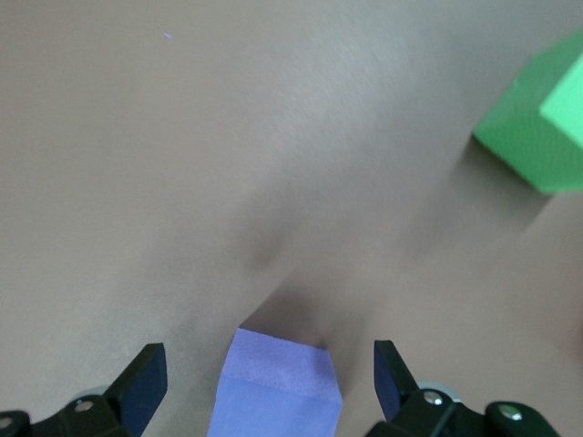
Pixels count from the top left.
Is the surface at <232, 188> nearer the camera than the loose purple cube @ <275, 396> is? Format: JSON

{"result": false}

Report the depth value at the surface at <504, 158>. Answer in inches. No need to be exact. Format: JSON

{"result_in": 8}

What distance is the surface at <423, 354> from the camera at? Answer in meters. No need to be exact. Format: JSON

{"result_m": 0.23}

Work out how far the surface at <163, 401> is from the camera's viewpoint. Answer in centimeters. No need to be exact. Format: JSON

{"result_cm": 22}

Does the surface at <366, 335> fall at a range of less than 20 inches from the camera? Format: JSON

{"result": true}

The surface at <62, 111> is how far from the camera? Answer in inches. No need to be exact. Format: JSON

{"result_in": 8}

